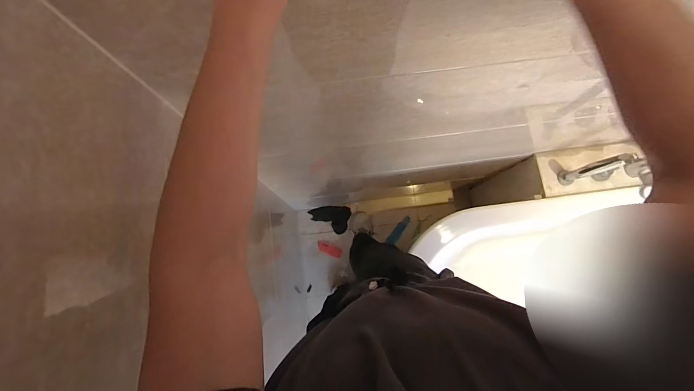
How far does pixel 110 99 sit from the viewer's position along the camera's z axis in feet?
1.122

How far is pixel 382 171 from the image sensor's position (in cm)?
100.6

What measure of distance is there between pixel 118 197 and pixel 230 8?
226 millimetres

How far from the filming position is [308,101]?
144.0cm

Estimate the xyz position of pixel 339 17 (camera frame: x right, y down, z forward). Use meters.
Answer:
(-0.008, -0.191, 0.346)

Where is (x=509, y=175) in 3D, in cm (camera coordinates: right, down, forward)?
(61.0, -7.5, 121.2)

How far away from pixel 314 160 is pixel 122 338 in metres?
1.235

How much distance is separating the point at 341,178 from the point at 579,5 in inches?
49.53

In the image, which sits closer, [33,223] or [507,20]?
[33,223]

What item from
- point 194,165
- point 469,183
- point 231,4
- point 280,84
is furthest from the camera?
point 469,183

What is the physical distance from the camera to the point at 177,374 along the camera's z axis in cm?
24.6

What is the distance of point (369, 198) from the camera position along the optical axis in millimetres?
1490

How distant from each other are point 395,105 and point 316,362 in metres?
0.440

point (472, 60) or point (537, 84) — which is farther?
point (537, 84)

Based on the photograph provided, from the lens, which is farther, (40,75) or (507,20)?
(507,20)

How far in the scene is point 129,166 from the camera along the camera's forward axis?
0.357 metres

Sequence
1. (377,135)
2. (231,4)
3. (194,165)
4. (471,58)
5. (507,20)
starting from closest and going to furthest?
(231,4) → (194,165) → (507,20) → (471,58) → (377,135)

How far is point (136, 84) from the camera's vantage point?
39.2 centimetres

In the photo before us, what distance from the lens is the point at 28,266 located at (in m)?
0.230

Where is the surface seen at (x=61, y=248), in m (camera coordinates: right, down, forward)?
(-0.231, 0.043, 0.260)

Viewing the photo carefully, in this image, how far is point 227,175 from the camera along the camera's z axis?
26.5 centimetres

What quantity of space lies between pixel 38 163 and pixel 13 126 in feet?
0.100

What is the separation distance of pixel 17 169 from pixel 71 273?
91 mm
